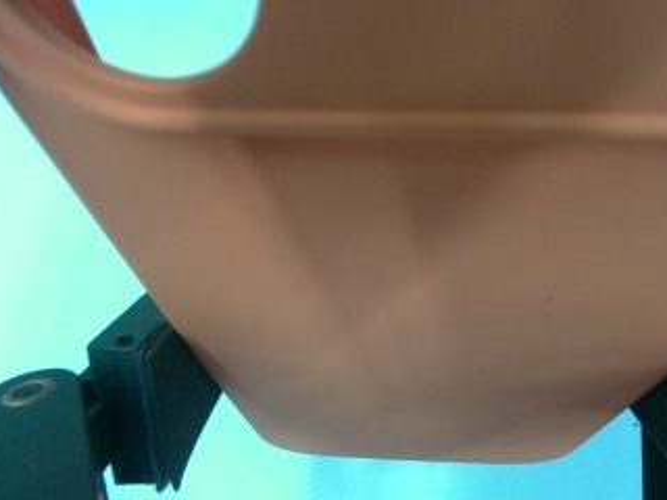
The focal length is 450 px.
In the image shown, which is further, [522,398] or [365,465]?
[365,465]

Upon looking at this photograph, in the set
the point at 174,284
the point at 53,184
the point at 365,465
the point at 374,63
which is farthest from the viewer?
the point at 53,184

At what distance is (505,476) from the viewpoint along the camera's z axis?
0.14 meters

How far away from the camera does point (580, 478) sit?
0.14 meters

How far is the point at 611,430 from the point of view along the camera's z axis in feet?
0.47

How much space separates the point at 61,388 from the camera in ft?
0.22

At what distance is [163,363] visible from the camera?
7.2cm

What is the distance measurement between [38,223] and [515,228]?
20.3 centimetres

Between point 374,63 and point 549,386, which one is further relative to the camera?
point 549,386

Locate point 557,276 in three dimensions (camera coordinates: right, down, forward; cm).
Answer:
(2.7, 0.3, 5.2)

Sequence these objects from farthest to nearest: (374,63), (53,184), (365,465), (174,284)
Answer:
(53,184), (365,465), (174,284), (374,63)

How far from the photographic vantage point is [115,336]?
7.3 centimetres

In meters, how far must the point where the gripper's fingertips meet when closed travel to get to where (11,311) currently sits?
0.16

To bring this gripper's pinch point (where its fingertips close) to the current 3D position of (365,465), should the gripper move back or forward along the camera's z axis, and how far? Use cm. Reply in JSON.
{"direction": "forward", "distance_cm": 4.0}

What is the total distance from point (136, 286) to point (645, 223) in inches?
6.87

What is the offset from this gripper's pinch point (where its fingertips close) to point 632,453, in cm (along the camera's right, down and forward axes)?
(8.0, 5.9, 2.7)

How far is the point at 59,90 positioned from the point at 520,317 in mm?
57

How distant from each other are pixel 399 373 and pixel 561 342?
26 millimetres

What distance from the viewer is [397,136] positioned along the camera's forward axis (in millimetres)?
40

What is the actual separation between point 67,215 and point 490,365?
0.18 m

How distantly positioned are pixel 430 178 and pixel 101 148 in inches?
1.26

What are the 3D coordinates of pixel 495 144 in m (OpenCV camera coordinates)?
(0.015, -0.009, 0.040)

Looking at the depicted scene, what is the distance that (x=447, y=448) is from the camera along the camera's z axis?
0.10 meters

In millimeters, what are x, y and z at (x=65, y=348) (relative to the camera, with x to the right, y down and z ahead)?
(-101, 37, 177)

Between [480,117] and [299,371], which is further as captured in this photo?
[299,371]

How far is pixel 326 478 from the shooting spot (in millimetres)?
152

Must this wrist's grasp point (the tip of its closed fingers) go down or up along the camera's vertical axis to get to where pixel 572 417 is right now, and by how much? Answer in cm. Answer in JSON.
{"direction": "down", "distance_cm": 2.5}
